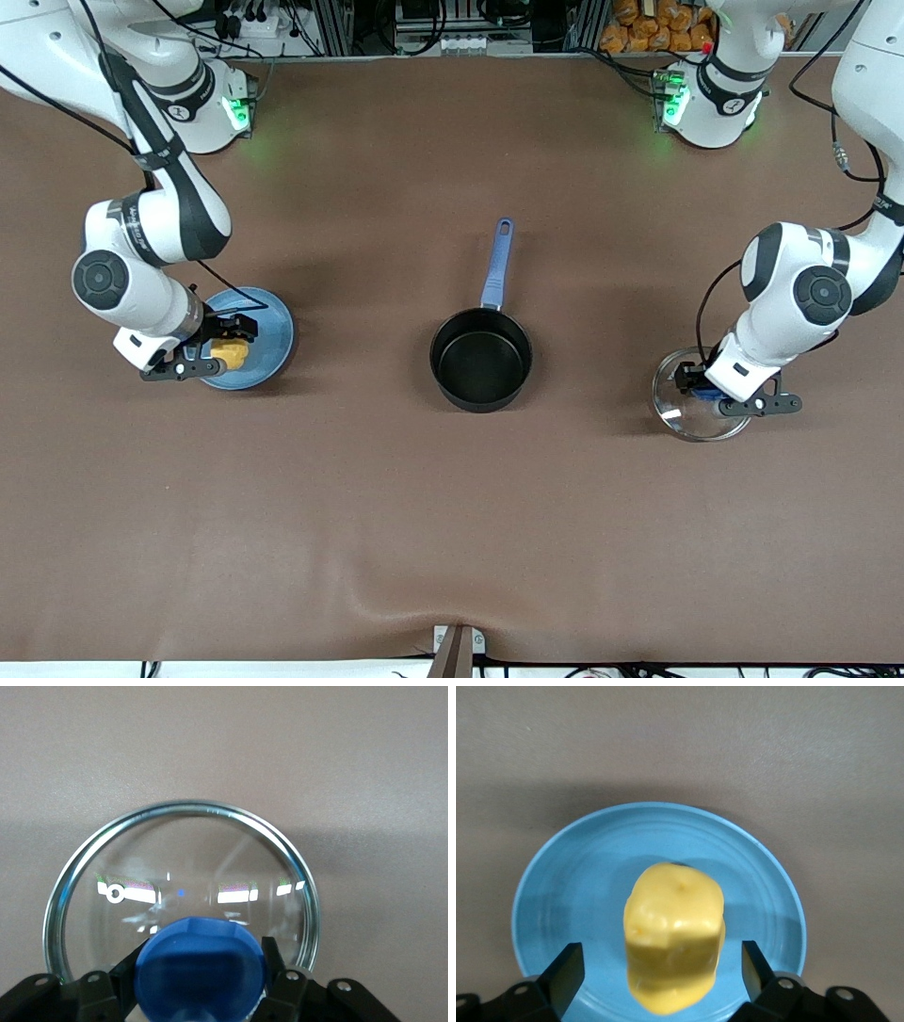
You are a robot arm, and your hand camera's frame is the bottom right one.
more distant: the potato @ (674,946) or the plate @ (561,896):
plate
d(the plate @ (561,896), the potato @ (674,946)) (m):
0.092
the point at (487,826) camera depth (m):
0.189
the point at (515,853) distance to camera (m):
0.193
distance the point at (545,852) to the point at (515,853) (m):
0.040
